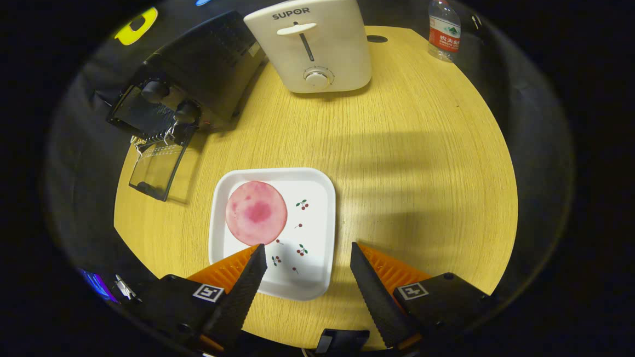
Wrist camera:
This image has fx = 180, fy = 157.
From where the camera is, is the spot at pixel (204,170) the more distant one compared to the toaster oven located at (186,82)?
yes

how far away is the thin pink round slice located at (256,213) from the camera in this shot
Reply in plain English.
The camera is 7.2 in from the thin pink round slice located at (256,213).

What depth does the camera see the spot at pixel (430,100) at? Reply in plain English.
Roughly 7.4 in.

